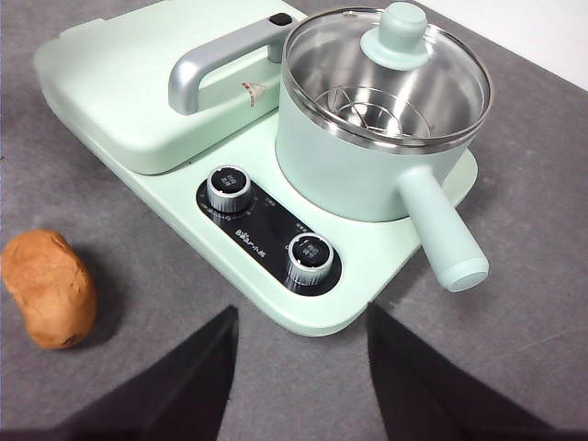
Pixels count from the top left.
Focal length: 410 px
Calculate the tool-frame translation, excluding approach, that aligns the gripper with the lid located at 401,57.
Right: 6.6 cm, then up: 7.2 cm.
if the hand moves 10 cm straight ahead, does it still fall short of the lid located at 401,57
(Y/N)
Y.
How much left-right adjustment before the fingers are lined up with the potato located at 48,280?
Left: 17.3 cm.
What advance is still needed to bring the fingertips level with the potato located at 48,280?
14.6 cm.
